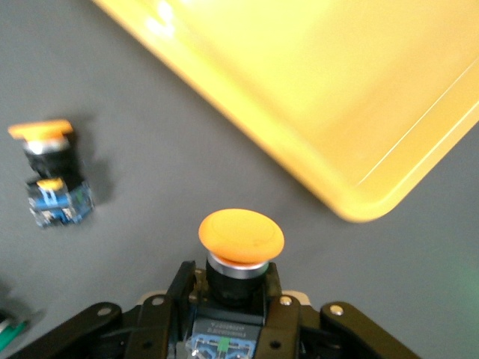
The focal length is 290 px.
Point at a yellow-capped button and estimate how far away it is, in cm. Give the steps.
Position in the image: (240, 235)
Edge pixels: (199, 229), (283, 243)
Span in the image = sqrt((283 - 199)^2 + (243 - 229)^2) = 85 px
Actual span: about 3.7 cm
Depth = focal length * actual span / span in the image = 290 * 3.7 / 85 = 12.6 cm
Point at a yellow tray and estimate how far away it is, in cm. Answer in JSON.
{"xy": [356, 91], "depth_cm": 24.9}
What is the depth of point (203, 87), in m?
0.207
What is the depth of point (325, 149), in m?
0.260
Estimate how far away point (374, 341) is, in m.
0.091
